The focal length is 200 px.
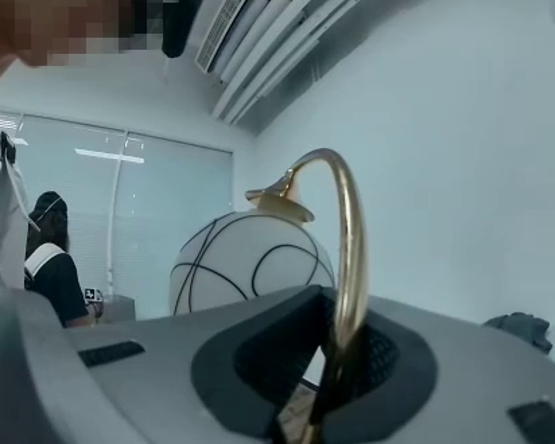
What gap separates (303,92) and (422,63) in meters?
1.13

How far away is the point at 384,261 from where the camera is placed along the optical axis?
3.287ft

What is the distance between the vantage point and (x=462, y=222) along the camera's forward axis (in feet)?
2.17

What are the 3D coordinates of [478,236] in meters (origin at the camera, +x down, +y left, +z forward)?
(0.099, -0.821, 0.603)

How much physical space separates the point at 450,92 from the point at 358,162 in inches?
25.95

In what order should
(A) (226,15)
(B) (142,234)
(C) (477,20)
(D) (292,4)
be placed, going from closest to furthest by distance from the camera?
(C) (477,20)
(D) (292,4)
(A) (226,15)
(B) (142,234)

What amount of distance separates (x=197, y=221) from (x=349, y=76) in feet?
6.17

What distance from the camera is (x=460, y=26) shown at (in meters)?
0.49

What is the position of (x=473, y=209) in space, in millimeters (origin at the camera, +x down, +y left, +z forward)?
(-19, -816, 618)

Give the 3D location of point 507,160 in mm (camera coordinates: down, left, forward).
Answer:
(-208, -913, 474)

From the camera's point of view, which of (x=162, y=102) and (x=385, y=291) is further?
(x=162, y=102)

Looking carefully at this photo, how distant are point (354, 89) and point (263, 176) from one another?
1328 millimetres

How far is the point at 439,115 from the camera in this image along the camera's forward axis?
699 mm

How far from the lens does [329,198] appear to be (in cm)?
134.7

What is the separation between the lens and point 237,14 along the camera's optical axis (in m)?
1.08

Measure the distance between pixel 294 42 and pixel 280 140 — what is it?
92.9cm

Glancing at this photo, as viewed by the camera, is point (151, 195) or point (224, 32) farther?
point (151, 195)

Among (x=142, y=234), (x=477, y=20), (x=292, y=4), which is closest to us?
(x=477, y=20)

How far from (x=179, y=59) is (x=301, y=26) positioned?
1.77 m

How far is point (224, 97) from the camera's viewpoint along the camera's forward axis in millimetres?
1895

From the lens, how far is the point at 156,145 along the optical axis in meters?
1.90

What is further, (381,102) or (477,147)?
(381,102)

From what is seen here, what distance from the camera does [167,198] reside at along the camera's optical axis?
1927 mm
